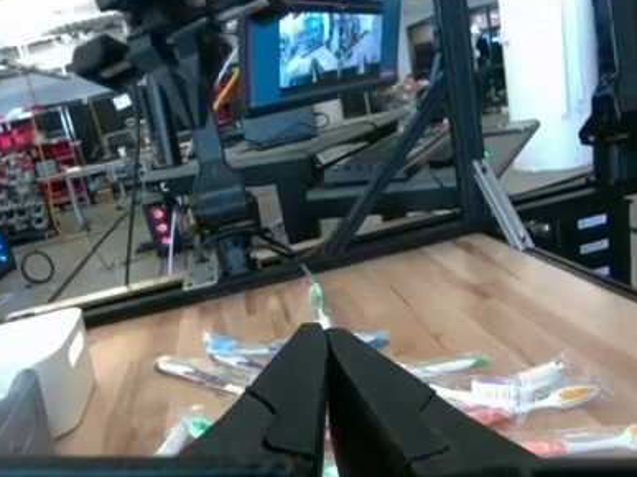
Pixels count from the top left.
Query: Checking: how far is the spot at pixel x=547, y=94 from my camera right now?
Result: About 380.4 cm
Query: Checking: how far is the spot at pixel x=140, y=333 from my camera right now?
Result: About 66.6 cm
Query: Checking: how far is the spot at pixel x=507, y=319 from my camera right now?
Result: About 51.6 cm
